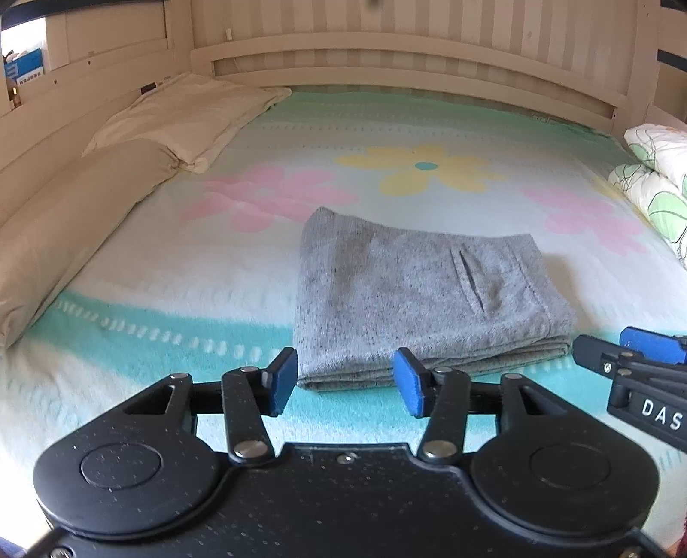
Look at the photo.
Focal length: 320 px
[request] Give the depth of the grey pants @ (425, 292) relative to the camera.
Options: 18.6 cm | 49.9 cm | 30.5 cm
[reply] 30.5 cm
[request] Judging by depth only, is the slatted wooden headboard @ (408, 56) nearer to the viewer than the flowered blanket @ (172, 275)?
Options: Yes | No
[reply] No
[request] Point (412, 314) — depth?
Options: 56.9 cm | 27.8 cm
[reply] 27.8 cm
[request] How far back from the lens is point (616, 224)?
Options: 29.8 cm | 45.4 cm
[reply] 45.4 cm
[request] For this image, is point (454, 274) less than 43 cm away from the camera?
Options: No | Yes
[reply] Yes
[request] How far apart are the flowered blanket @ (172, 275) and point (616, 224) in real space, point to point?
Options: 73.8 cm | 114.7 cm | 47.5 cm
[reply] 73.8 cm
